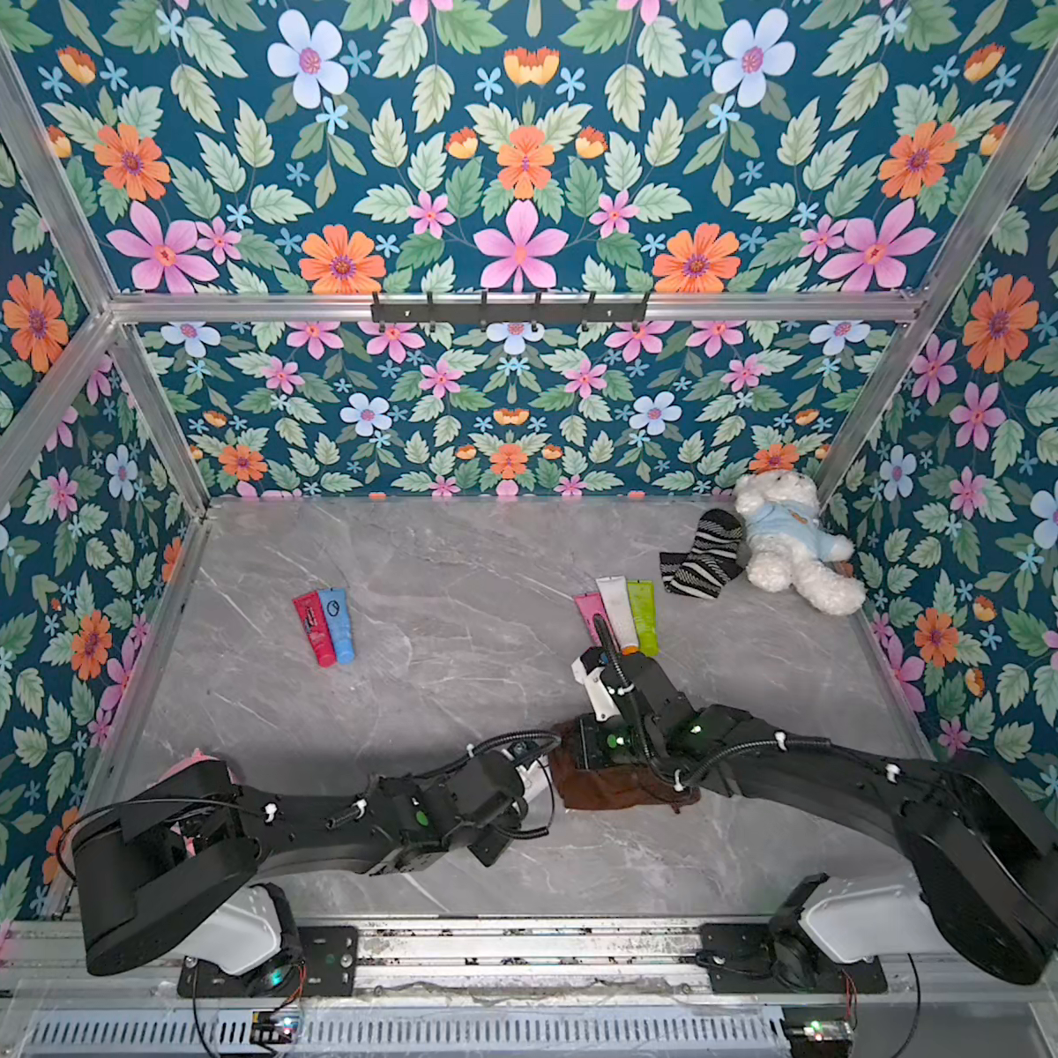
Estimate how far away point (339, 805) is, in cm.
55.5
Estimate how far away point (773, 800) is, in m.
0.574
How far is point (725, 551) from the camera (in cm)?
111.7
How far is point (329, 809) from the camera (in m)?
0.546
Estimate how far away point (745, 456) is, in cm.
117.6
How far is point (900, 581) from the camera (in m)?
1.034
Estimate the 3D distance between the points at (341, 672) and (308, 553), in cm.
25.3
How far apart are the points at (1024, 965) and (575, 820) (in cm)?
49.6
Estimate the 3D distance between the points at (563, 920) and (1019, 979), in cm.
47.0
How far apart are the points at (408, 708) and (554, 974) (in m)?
0.387
